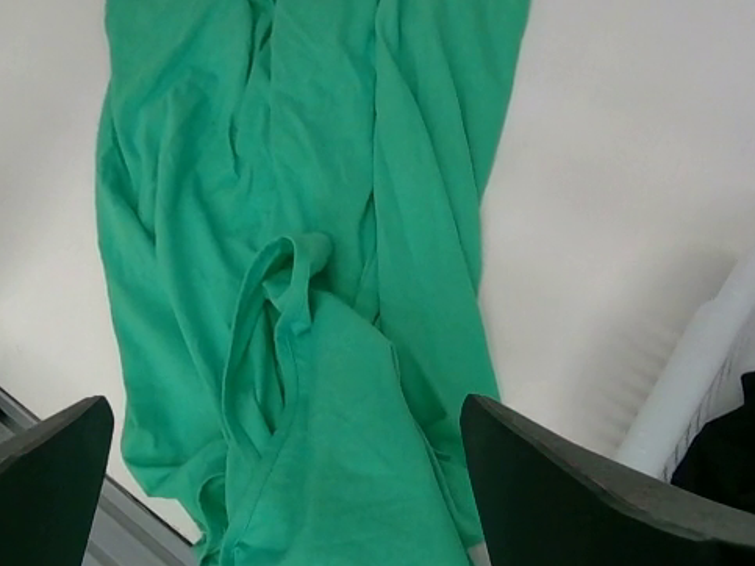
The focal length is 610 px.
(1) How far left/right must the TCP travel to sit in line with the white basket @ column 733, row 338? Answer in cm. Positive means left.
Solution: -18.5
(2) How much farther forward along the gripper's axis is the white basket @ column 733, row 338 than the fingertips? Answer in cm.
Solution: 7.9
